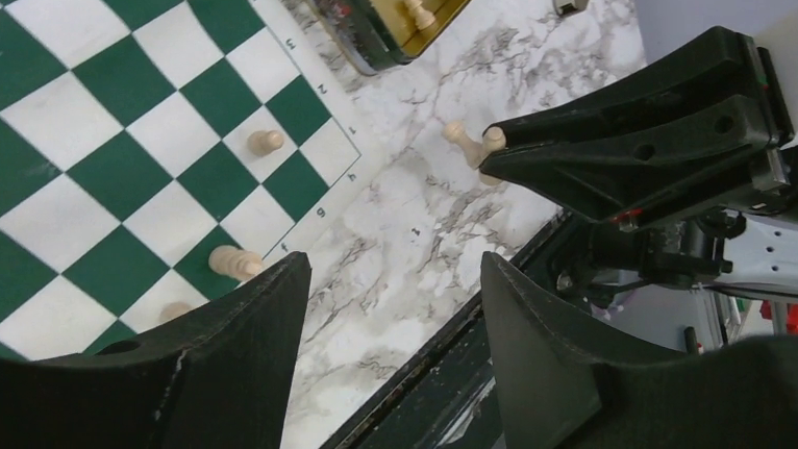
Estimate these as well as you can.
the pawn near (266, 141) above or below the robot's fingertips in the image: above
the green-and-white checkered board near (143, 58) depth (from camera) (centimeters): 25.2
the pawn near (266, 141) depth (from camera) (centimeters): 27.9
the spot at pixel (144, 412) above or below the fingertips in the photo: below
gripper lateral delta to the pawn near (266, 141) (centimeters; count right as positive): -8.4
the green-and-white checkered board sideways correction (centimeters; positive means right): -14.5
